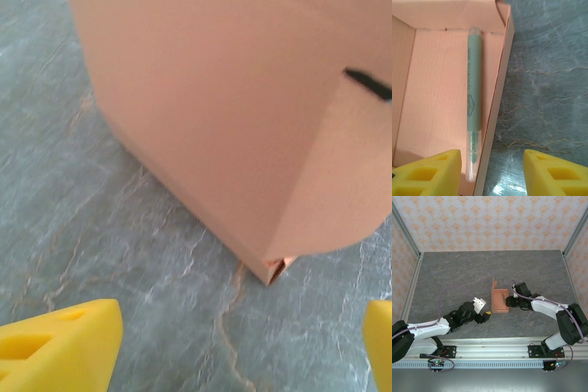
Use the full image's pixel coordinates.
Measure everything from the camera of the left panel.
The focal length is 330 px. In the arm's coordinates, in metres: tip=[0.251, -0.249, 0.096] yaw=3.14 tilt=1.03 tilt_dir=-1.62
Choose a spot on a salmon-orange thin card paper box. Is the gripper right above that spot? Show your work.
Salmon-orange thin card paper box: at (226, 120)
Where the gripper would land: (231, 354)
Gap right in the image ≈ -0.006 m
Gap up in the image ≈ 0.061 m
Image right, in the arm's axes = (cos(yaw), sin(yaw)) = (cos(3.14), sin(3.14)) = (-1.000, 0.002)
Image up, in the arm's axes = (-sin(yaw), cos(yaw)) = (-0.002, -1.000)
Move = gap right × image right + gap up × image up = -0.006 × (-1.000, 0.002) + 0.061 × (-0.002, -1.000) = (0.006, -0.061) m
Target = tip + move = (0.251, -0.249) + (0.006, -0.061) = (0.257, -0.310) m
Distance to move = √(0.006² + (-0.061)²) = 0.061 m
Lined up (within 0.02 m)? 0.061 ≥ 0.02, so no
